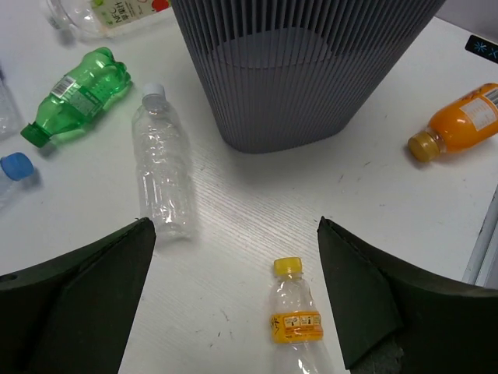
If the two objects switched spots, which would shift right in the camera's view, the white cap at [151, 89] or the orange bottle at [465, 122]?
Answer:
the white cap
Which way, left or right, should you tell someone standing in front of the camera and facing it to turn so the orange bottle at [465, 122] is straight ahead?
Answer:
left
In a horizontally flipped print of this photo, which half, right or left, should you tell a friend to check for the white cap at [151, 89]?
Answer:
right
